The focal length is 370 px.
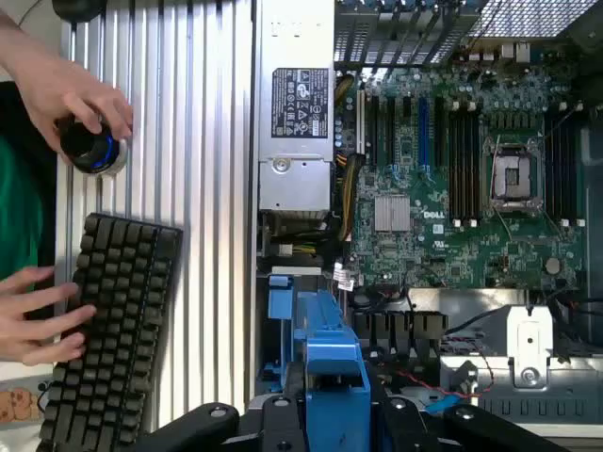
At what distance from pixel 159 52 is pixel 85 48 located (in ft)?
0.343

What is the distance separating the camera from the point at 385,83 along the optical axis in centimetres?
47.3

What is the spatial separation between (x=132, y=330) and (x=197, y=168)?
0.733ft

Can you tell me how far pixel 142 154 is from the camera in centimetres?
49.8

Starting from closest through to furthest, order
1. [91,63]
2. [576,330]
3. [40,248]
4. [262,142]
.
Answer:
[262,142], [576,330], [91,63], [40,248]

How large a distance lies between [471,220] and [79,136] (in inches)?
19.31

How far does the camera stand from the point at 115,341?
451mm

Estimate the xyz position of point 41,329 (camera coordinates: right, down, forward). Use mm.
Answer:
(-285, 109, 403)

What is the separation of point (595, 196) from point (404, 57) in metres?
0.293

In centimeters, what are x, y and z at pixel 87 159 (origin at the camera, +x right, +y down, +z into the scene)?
(-26.2, -8.7, 45.0)

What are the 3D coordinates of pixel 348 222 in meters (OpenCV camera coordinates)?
(0.050, -0.008, 0.394)

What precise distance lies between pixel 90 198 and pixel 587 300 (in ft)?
2.123

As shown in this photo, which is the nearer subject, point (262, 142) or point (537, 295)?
point (262, 142)

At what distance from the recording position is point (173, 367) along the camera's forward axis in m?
0.489

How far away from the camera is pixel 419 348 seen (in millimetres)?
385

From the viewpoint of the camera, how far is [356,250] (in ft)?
1.526

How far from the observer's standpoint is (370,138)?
18.43 inches

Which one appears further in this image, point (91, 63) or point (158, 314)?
point (91, 63)

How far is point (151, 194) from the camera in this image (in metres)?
0.496

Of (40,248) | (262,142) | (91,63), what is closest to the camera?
(262,142)

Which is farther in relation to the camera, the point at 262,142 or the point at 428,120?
the point at 428,120

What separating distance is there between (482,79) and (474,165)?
0.112 meters

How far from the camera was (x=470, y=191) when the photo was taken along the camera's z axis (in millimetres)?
463
